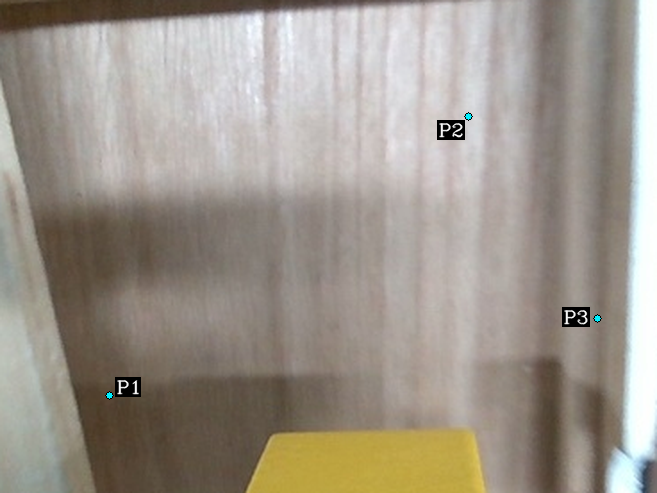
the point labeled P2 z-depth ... 8.0 inches
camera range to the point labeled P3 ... 7.5 inches
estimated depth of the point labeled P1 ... 9.7 inches
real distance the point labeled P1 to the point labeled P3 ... 6.5 inches
